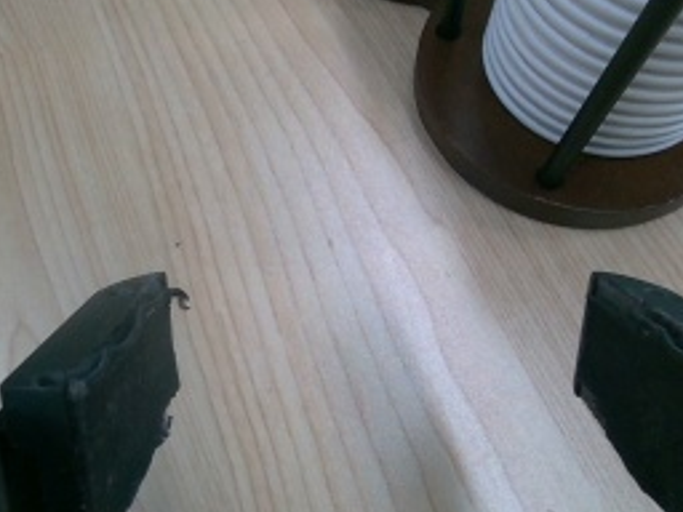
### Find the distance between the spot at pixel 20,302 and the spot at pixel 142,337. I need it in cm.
Around 11.1 cm.

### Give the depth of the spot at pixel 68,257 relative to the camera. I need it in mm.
Around 177 mm.

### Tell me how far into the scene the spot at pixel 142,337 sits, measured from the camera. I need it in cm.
Around 8.3 cm.

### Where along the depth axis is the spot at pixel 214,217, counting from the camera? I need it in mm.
Around 183 mm.

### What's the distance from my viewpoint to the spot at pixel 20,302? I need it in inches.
Around 6.7 in.

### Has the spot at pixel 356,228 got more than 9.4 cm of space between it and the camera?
Yes.

